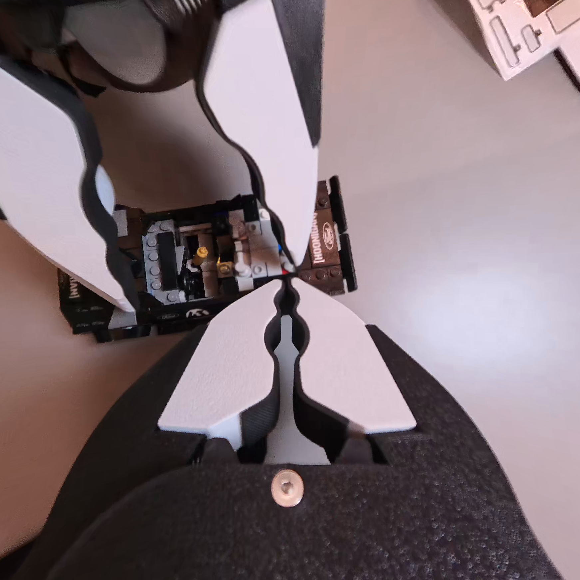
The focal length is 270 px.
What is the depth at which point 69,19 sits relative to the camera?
74mm

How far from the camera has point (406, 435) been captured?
0.201ft

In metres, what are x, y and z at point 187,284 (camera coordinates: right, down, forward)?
(-0.059, -0.003, 0.154)

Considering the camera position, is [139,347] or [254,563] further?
[139,347]

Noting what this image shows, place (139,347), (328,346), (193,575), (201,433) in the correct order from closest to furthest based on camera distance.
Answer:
(193,575), (201,433), (328,346), (139,347)

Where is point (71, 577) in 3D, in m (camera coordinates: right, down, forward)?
(-0.032, 0.043, 0.038)

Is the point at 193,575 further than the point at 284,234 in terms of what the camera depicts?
No

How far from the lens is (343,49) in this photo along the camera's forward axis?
0.632ft

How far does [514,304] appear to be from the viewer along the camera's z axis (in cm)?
16.8

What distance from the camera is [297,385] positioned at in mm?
73

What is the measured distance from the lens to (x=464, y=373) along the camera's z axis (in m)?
0.16

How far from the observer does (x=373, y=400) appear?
6.9 cm

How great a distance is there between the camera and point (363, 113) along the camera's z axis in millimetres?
186

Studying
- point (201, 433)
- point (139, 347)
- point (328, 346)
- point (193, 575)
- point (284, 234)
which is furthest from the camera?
point (139, 347)

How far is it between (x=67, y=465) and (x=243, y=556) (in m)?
0.19

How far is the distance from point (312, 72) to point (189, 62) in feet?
0.14

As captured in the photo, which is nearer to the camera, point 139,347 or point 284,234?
point 284,234

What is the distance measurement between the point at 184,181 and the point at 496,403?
0.24 meters

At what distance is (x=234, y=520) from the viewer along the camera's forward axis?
44 mm

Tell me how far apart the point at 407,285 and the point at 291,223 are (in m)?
0.10

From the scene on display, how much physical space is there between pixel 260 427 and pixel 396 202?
0.533 ft

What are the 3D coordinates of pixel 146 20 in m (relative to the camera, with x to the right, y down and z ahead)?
(-0.041, -0.076, 0.078)

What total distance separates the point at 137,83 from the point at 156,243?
0.242 feet
